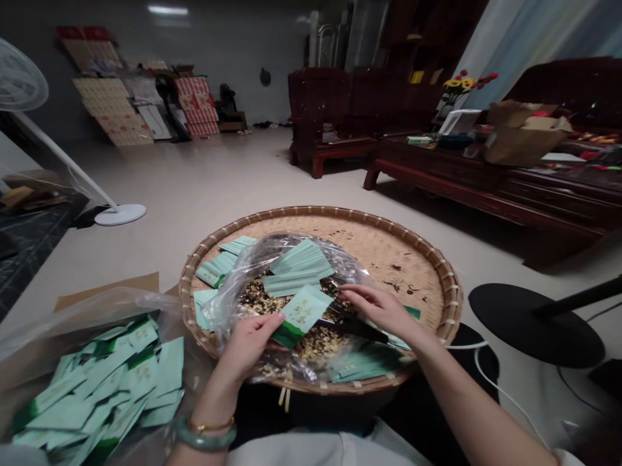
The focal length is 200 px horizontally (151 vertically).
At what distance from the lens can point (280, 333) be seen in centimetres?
30.6

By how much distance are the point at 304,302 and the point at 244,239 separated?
45.2cm

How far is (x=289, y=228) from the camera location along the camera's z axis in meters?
0.780

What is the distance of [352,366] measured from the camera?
33.9 centimetres

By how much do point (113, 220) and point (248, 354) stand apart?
6.146 ft

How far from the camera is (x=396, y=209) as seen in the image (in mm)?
1822

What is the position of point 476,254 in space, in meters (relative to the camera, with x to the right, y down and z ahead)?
(0.995, 0.171, 1.355)

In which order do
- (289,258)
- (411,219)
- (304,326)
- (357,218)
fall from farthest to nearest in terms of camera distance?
(411,219) → (357,218) → (289,258) → (304,326)

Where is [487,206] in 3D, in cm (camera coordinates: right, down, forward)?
(98.5, -20.0, 126.1)

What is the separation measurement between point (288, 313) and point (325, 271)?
15.6 cm

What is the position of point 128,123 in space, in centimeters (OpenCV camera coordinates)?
(-313.7, -250.6, 313.0)

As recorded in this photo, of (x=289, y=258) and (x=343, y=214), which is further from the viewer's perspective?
(x=343, y=214)

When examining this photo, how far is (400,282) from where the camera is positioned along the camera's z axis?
56.1 centimetres

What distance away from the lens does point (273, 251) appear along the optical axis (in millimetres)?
467

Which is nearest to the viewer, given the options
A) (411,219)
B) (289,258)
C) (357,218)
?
(289,258)

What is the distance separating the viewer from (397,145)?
1618mm

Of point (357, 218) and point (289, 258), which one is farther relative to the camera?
point (357, 218)

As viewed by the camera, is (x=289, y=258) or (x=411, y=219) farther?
(x=411, y=219)

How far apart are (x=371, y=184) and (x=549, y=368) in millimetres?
1638

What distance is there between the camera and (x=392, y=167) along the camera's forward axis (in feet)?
5.296

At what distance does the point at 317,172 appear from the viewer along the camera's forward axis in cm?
199.0

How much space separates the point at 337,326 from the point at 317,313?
0.387ft

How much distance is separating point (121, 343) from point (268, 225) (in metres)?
0.610
